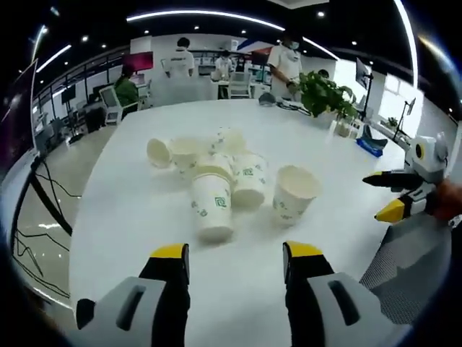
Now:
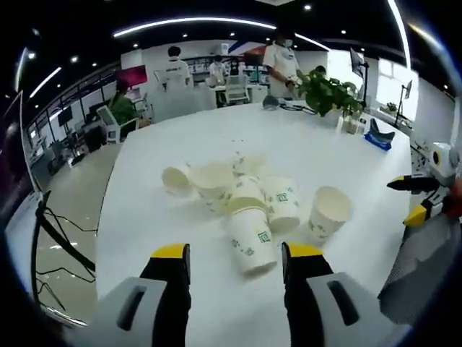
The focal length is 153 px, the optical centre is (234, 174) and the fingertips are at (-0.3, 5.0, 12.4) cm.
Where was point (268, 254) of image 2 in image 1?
[222, 218]
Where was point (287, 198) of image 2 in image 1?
[253, 173]
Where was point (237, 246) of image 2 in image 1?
[195, 208]
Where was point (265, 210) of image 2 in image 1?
[229, 180]
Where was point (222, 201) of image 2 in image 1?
[192, 170]
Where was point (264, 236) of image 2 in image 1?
[221, 201]
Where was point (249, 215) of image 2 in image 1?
[209, 180]
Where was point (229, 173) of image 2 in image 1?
[205, 147]
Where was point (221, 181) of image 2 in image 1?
[194, 152]
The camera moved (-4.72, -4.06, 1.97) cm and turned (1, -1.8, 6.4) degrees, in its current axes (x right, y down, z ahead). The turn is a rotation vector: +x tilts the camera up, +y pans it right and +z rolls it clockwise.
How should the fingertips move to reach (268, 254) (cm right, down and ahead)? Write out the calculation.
Match in image 1: (222, 218)
Lens distortion: too large to triangulate
Estimated depth ≈ 17.7 cm
Right of the camera ≈ 4.5 cm
Down from the camera ≈ 10.4 cm
Offset = (right, down, depth) − fingertips = (4.5, 10.4, 17.7) − (-0.3, 5.0, 12.4) = (4.8, 5.4, 5.3) cm
Would closing now pinch that exact spot? no
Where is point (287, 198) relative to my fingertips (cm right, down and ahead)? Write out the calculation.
Match in image 1: (253, 173)
Lens distortion: too large to triangulate
Estimated depth ≈ 24.2 cm
Right of the camera ≈ 8.8 cm
Down from the camera ≈ 4.0 cm
Offset = (right, down, depth) − fingertips = (8.8, 4.0, 24.2) − (-0.3, 5.0, 12.4) = (9.1, -1.0, 11.8) cm
Would closing now pinch that exact spot? no
